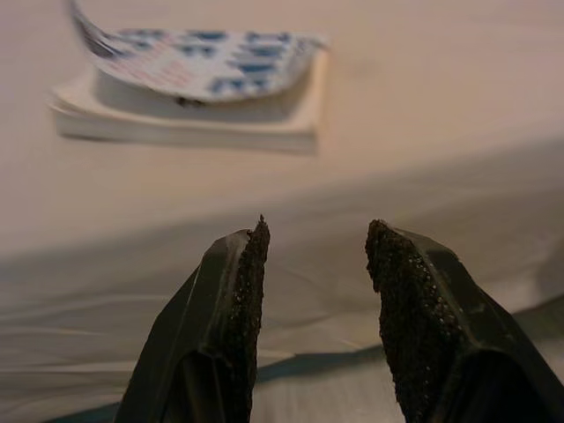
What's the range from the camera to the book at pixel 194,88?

roughly 25.1 cm

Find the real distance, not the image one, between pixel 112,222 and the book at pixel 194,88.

roughly 10.7 cm

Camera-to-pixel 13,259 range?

roughly 21.7 cm

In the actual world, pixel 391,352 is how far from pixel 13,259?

roughly 23.0 cm

